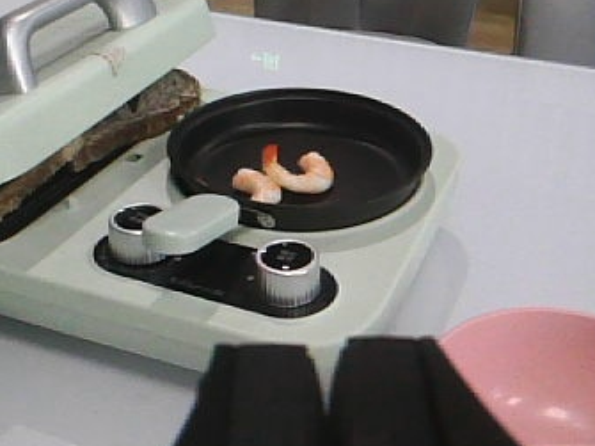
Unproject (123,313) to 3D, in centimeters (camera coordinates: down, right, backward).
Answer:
(4.4, -8.5, -43.3)

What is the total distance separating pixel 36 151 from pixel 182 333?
123 millimetres

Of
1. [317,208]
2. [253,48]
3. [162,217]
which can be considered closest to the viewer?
[162,217]

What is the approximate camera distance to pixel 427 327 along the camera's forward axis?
1.677 ft

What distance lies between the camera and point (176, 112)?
598 millimetres

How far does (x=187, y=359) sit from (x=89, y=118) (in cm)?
15.0

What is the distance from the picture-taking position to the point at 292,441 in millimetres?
91

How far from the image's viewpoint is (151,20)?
1.828 ft

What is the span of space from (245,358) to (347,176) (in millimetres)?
447

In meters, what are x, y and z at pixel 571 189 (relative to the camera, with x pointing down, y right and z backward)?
(-0.026, 0.206, -0.656)

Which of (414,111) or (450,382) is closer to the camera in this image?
(450,382)

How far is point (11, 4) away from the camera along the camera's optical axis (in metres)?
1.020

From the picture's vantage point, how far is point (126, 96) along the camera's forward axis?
1.710 ft

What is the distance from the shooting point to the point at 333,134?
60.0 centimetres

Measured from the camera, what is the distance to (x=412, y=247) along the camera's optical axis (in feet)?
1.566

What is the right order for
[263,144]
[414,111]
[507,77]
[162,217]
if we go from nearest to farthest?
[162,217] < [263,144] < [414,111] < [507,77]

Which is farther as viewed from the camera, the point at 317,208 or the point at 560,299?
the point at 560,299

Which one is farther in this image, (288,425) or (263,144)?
(263,144)

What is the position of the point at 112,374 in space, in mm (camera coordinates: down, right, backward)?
(79, -98, -471)

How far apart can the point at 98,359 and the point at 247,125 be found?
0.196 m

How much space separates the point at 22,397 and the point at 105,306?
0.069 m

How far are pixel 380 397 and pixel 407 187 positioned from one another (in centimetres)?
40.2

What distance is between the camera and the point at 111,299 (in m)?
0.433
